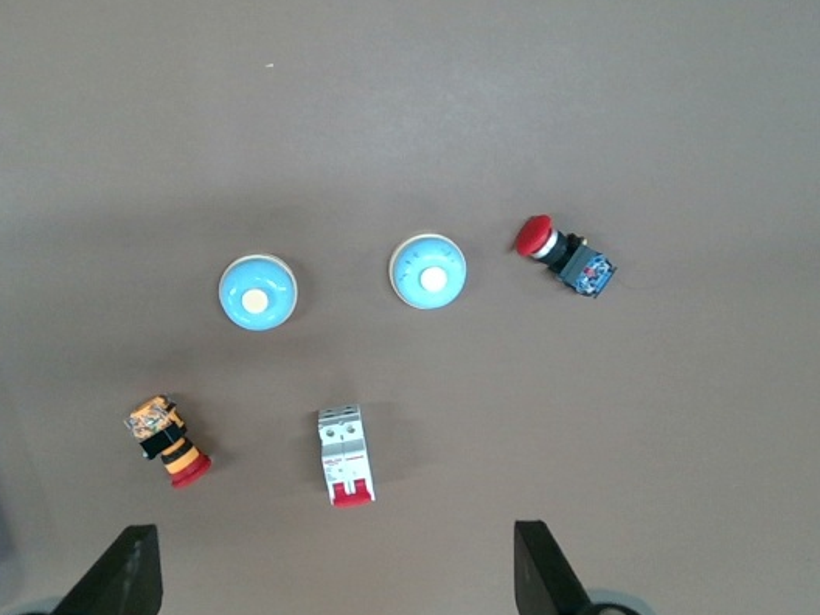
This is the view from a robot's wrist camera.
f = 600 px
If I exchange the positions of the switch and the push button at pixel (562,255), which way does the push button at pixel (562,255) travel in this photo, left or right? left
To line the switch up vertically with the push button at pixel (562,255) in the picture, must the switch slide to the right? yes
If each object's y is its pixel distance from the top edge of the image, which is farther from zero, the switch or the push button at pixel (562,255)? the switch
